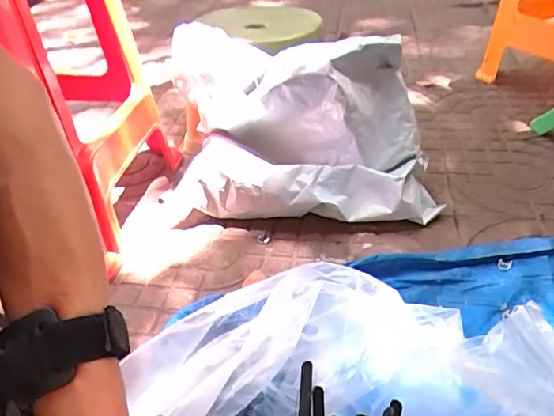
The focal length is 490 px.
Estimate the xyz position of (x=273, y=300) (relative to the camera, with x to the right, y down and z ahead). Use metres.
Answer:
(-0.003, 0.087, 0.464)

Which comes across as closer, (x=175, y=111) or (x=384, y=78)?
(x=384, y=78)

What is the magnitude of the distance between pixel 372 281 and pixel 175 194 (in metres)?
0.452

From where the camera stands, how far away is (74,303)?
22.5 cm

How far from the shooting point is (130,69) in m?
0.787

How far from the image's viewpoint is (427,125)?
3.542 feet

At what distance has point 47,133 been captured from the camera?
0.795ft

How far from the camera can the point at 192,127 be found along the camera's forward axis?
92.1 cm

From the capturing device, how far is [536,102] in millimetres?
1142

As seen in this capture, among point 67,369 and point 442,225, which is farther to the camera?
point 442,225

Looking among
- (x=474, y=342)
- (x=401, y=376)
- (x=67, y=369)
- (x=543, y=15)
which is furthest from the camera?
(x=543, y=15)

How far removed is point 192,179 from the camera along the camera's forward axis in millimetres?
787

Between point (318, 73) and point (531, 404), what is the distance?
497 millimetres

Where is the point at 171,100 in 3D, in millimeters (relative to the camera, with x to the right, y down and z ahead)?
(-235, -241, 1101)

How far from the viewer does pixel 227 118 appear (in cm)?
80.5

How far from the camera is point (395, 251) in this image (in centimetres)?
71.3

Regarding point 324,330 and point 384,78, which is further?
point 384,78

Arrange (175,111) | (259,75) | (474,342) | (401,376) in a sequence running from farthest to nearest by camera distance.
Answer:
1. (175,111)
2. (259,75)
3. (401,376)
4. (474,342)

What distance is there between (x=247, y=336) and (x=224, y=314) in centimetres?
3.3

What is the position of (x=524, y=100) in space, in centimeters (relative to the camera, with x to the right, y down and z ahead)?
(57.0, -24.7, 113.3)

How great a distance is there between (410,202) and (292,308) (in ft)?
1.181

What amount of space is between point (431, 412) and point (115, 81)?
689 millimetres

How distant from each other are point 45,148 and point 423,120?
3.184 feet
